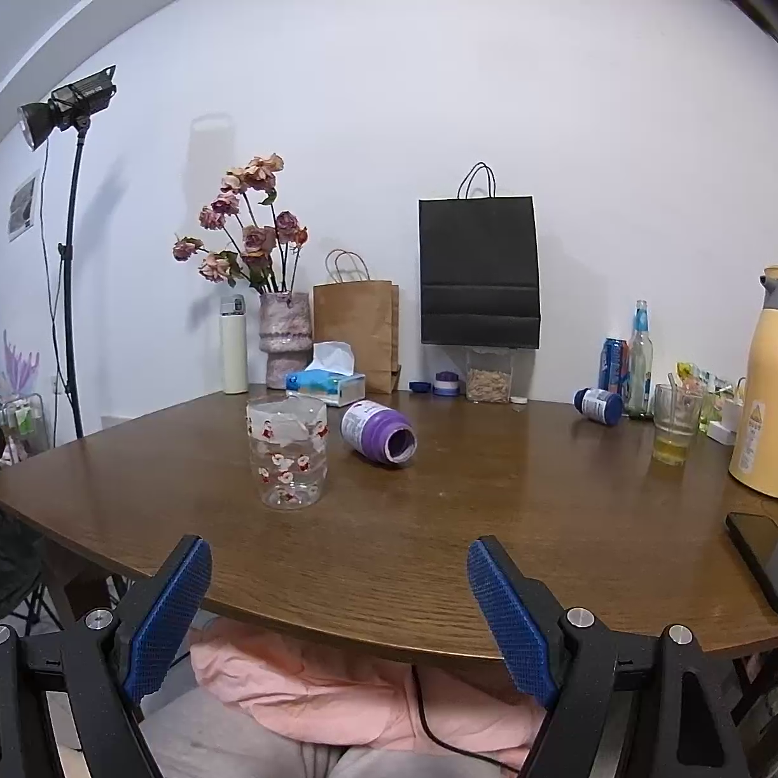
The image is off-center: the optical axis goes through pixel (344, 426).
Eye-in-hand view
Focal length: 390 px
Give me the signed offset of the purple bottle from the camera along each of the axes x right, y down, z forward, in centimetres.
4.3, 0.2, 42.2
